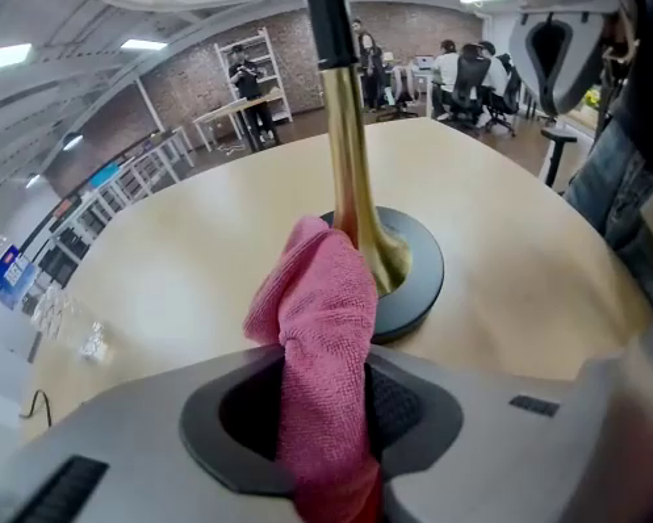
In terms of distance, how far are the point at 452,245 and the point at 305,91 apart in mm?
4997

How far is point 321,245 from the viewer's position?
0.374ft

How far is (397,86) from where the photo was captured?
7.305ft

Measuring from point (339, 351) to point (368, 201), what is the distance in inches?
3.06

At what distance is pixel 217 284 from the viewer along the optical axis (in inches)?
7.69

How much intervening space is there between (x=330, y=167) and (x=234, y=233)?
0.620 ft

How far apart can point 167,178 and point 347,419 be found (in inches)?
181.12

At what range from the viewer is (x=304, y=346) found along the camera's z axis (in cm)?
9.2

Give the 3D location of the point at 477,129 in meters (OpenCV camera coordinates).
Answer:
(2.075, -1.732, 1.985)

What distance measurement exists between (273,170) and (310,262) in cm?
30.6

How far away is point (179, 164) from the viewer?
3.506m

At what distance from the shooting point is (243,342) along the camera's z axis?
0.151 m

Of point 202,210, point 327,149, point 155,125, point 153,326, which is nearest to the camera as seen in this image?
point 153,326

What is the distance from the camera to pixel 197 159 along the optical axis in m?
3.401

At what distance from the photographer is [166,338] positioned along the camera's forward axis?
16.1 centimetres

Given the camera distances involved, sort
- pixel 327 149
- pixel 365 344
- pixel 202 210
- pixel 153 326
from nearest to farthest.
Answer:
pixel 365 344
pixel 153 326
pixel 202 210
pixel 327 149

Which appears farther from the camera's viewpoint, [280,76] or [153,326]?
[280,76]

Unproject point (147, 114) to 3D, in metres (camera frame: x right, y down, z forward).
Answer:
(-4.131, -3.358, 2.837)

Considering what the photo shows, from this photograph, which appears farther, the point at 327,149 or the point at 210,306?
the point at 327,149

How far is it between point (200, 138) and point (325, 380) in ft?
18.312

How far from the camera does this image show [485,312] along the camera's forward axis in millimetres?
131

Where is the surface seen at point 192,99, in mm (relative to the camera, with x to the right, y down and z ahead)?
(-2961, -3595, 3014)

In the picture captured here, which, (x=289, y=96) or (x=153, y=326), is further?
(x=289, y=96)
